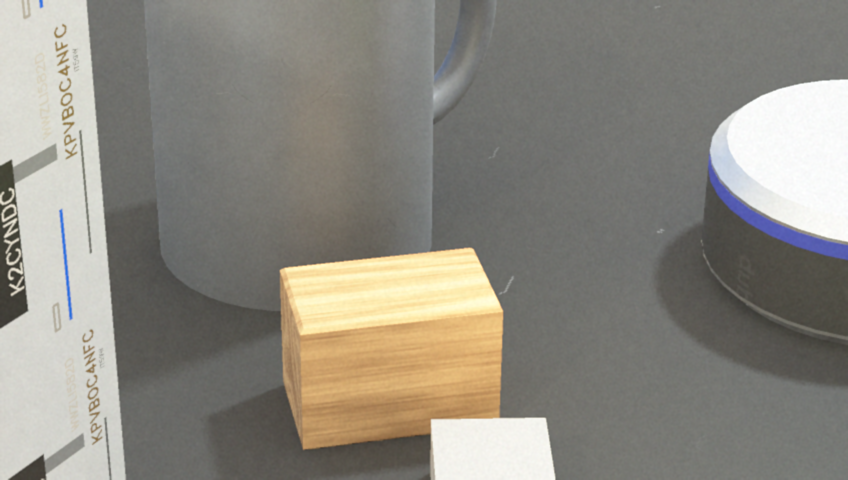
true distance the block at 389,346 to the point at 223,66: 8.0 cm
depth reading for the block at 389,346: 44.2 cm
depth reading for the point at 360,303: 44.5 cm
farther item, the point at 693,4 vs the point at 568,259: the point at 693,4
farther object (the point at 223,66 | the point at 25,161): the point at 223,66
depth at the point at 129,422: 46.1 cm
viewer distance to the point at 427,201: 51.6 cm
